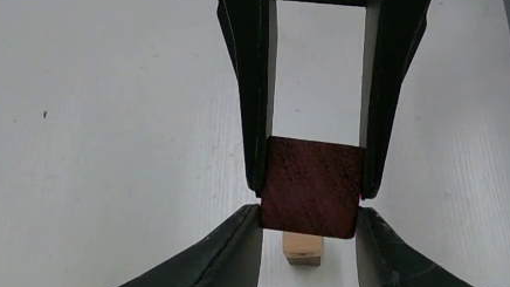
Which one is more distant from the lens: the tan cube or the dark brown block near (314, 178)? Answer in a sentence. The tan cube is further.
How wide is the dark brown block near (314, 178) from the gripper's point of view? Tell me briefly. Approximately 2.9 centimeters.
